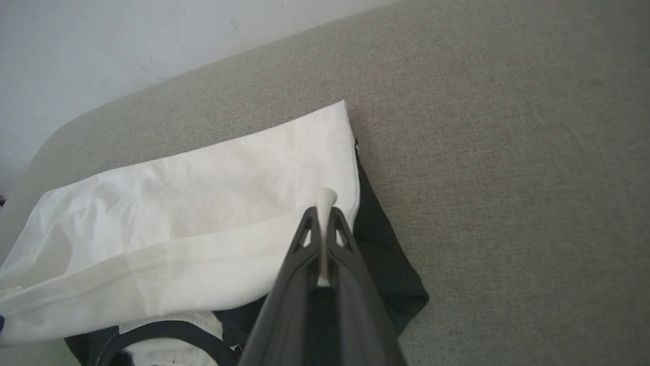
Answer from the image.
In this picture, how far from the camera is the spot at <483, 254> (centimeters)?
about 16cm

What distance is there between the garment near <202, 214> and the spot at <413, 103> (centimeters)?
about 21cm

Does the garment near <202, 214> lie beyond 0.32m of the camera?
no

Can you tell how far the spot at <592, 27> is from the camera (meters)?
about 0.22m

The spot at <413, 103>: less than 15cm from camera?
no

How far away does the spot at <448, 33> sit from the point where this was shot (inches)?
about 10in

